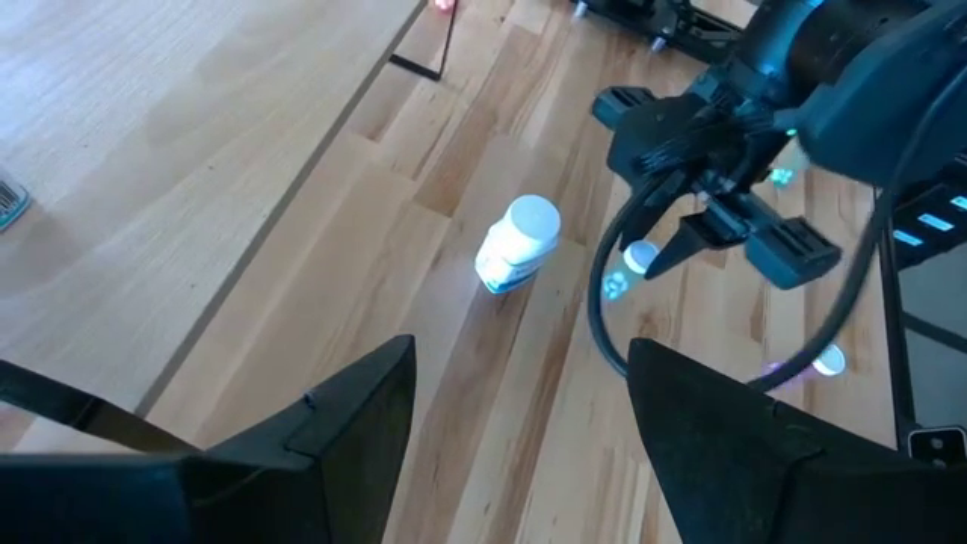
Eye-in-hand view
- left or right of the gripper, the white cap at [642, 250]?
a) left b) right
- b
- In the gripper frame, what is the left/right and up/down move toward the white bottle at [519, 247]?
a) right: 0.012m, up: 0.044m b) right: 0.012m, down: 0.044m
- b
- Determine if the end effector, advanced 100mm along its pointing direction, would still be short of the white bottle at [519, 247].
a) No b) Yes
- b
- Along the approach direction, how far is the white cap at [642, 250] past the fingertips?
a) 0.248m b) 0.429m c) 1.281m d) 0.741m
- a
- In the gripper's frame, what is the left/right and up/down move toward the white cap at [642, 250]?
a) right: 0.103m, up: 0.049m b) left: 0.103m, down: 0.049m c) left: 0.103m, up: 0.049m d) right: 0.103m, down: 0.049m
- d
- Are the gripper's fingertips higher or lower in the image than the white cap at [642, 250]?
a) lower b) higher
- a
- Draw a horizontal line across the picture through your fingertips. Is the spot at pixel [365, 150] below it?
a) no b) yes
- a
